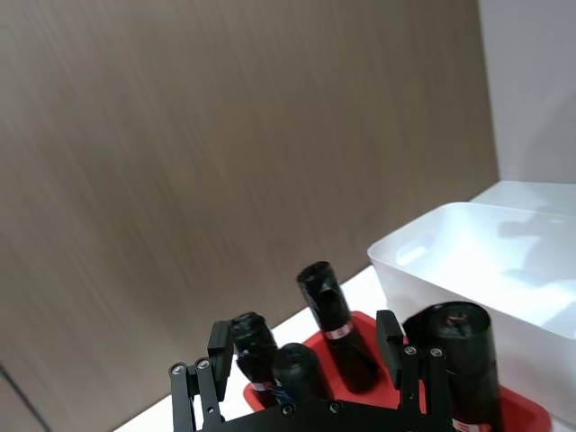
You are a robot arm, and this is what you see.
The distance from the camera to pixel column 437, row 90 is 72.9 centimetres.
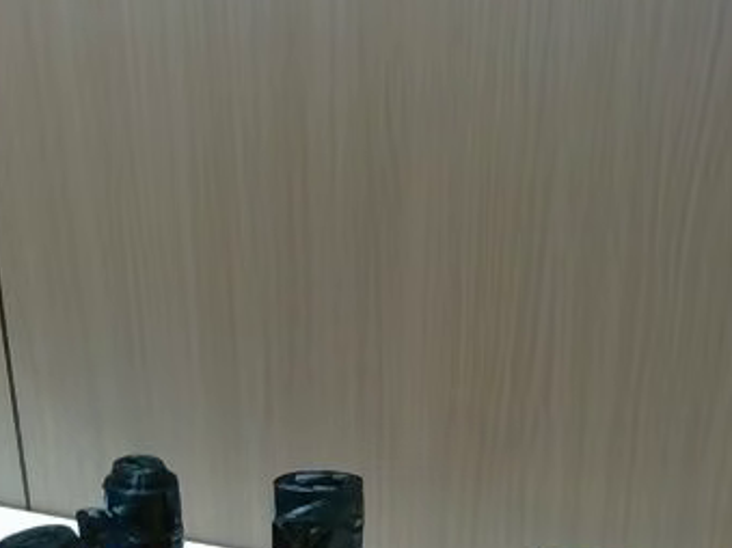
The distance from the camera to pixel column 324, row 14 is 57.4 centimetres.
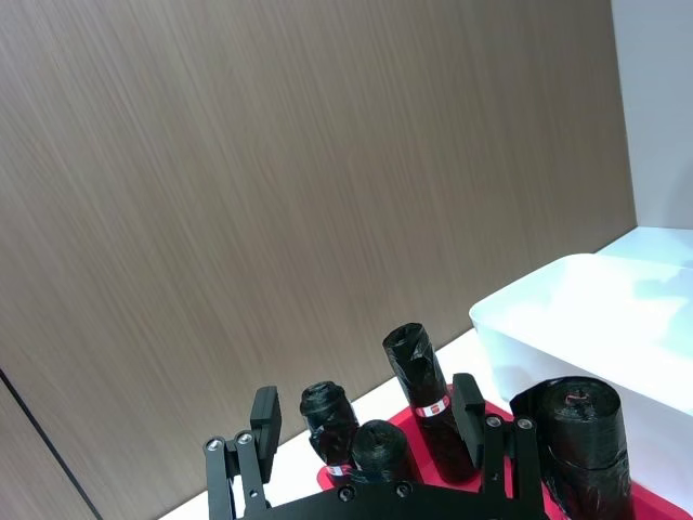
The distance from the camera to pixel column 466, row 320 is 69.2 centimetres.
